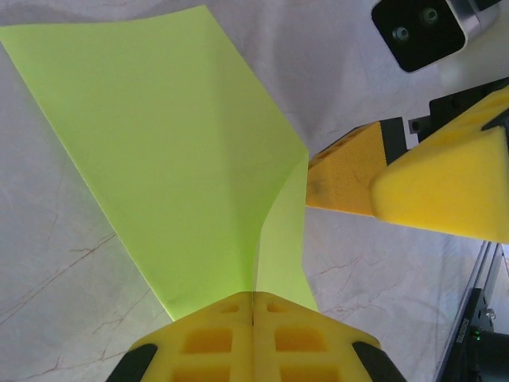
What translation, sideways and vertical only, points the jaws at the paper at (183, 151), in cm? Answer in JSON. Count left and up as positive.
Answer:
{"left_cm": 3.2, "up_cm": 2.5}
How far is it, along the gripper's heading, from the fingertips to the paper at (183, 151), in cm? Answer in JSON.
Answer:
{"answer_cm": 7.3}
